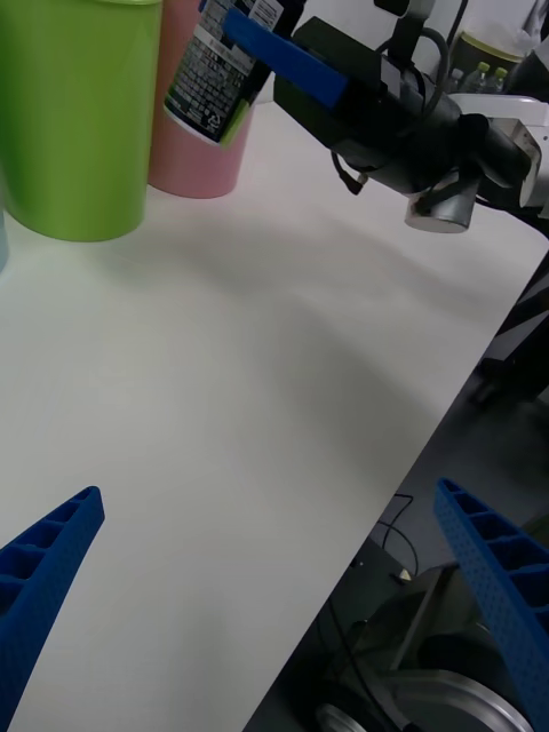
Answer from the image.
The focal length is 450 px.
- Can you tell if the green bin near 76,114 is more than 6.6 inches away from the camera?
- Yes.
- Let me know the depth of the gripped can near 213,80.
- Roughly 13.1 inches.
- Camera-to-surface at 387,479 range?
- Roughly 15.4 inches.
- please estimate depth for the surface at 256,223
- Roughly 23.4 inches.
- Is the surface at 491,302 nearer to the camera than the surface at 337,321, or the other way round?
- The surface at 337,321.
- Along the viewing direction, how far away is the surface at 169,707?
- Roughly 10.1 inches.
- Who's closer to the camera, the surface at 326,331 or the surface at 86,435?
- The surface at 86,435.
